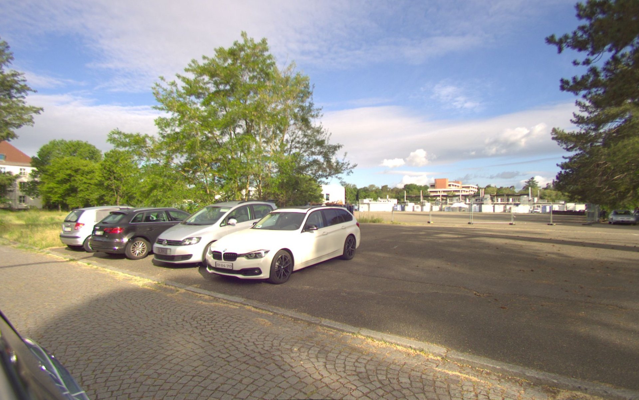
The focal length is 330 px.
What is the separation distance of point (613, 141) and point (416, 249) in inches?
1464

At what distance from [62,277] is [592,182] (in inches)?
1762

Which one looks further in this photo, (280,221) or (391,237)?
(391,237)

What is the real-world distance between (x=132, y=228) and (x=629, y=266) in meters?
12.4

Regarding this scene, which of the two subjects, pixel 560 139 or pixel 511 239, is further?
pixel 560 139

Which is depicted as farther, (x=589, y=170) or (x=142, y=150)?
(x=589, y=170)

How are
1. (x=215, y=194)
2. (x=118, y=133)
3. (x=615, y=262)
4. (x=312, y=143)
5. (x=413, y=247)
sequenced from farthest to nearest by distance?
(x=312, y=143) → (x=215, y=194) → (x=118, y=133) → (x=413, y=247) → (x=615, y=262)

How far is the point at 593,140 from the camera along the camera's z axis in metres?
36.7

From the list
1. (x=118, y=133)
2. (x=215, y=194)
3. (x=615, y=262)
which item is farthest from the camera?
(x=215, y=194)

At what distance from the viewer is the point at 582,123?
129 feet

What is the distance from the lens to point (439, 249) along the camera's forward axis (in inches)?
414

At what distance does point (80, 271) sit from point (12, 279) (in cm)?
135

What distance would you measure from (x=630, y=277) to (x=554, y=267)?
1310 mm

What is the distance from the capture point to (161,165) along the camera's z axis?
16.1m

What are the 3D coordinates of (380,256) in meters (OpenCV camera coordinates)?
(1.87, 1.58, 9.39)

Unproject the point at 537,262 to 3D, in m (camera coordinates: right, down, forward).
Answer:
(5.40, 1.50, 8.04)

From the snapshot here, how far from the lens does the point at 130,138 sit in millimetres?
16138

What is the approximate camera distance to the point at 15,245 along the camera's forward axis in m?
13.9

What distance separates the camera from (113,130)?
15.5m

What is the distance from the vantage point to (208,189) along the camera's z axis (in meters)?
15.7

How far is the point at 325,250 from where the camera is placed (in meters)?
7.73

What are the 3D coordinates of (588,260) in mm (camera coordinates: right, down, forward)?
(6800, 1487, 8228)

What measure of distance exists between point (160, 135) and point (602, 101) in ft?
60.9
